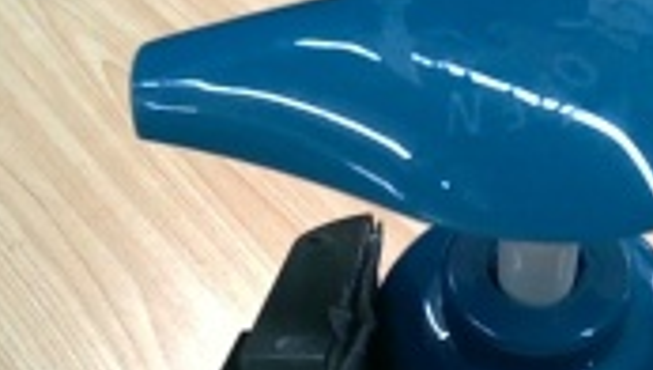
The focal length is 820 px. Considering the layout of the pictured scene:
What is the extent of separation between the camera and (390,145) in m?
0.062

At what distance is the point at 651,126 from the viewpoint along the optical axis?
0.188 ft

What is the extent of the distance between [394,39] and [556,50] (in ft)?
0.040

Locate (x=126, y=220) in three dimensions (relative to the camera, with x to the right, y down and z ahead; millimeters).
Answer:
(-84, 16, 370)

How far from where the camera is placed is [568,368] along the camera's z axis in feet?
0.242

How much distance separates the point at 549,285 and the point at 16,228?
1.097 feet

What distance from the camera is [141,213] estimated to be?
0.372 meters

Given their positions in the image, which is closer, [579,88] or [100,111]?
[579,88]

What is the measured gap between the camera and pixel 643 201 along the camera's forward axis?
5.8 cm

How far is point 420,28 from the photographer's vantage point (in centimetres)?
6.3

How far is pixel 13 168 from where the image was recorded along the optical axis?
0.396 m

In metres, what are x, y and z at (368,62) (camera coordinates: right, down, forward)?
(0.003, -0.009, 0.062)

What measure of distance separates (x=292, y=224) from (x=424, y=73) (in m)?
0.301

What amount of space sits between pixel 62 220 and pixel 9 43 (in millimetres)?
130

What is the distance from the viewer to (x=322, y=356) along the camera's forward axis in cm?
7.1

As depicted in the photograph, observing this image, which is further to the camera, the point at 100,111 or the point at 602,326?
the point at 100,111

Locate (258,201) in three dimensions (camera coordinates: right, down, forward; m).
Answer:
(-0.028, 0.008, 0.370)

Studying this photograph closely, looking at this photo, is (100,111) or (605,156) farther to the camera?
(100,111)

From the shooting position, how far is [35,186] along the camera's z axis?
38.8 centimetres

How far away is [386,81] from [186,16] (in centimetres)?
41.5
